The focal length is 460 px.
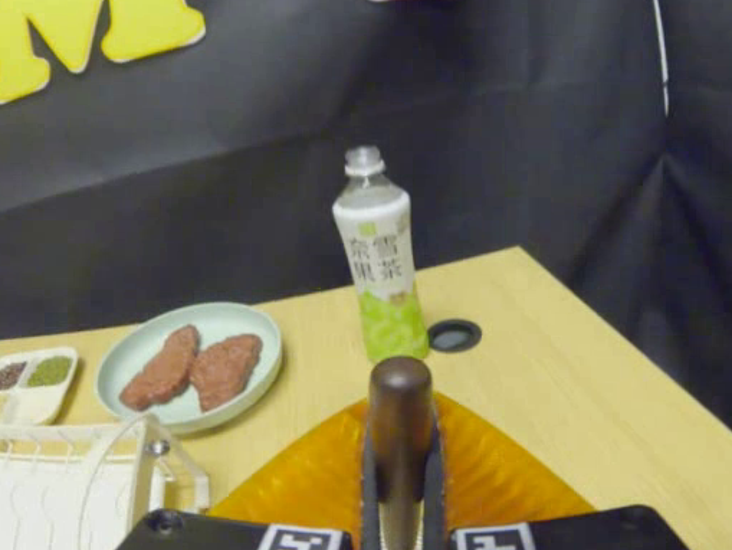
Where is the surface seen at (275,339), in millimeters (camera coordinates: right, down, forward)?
(-92, 75, 461)

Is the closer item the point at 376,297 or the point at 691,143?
the point at 376,297

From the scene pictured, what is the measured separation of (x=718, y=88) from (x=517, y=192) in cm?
39.0

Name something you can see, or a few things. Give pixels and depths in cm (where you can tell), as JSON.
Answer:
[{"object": "white dish rack", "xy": [2, 504]}, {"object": "spoon", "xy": [400, 439], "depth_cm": 11.0}, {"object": "light wooden table", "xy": [620, 411], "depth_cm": 30.3}, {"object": "orange plate", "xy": [318, 483]}]

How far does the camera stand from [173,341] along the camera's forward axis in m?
0.47

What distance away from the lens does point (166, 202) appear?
1.965 feet

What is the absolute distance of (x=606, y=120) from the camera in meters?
0.63

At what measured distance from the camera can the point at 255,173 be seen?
0.60 meters

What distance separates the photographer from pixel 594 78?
0.60 meters

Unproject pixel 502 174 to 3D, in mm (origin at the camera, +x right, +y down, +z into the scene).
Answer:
(203, -168, 654)

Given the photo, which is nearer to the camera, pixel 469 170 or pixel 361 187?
pixel 361 187

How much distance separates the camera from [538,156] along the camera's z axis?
647mm

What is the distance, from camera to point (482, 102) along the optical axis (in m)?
0.60

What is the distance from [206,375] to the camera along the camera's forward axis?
16.35 inches

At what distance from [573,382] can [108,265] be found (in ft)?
2.07

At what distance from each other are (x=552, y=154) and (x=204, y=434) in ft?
2.07

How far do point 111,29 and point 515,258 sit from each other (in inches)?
25.53

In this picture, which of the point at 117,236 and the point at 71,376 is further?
the point at 117,236
